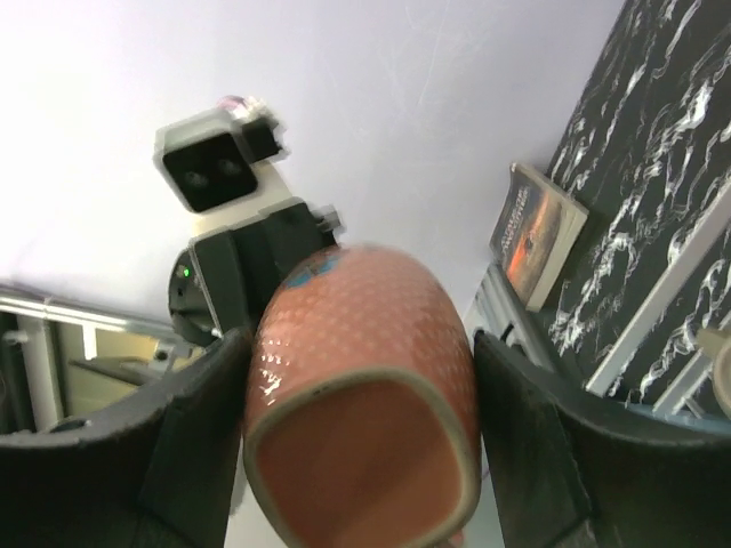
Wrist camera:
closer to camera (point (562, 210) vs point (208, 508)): point (208, 508)
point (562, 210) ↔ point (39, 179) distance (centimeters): 81.8
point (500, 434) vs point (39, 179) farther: point (39, 179)
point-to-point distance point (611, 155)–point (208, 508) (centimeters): 57.2
